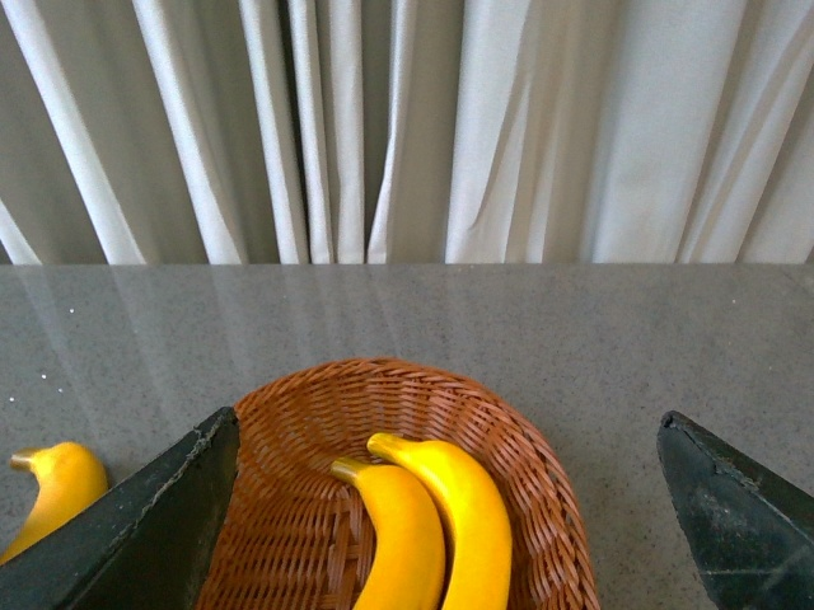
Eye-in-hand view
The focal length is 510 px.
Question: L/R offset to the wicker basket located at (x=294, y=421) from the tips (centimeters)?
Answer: Left: 9.0 cm.

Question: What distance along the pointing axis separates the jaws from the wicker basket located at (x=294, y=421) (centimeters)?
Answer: 19.9 cm.

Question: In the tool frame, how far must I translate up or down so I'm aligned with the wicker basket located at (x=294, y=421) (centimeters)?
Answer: Down: 18.1 cm.

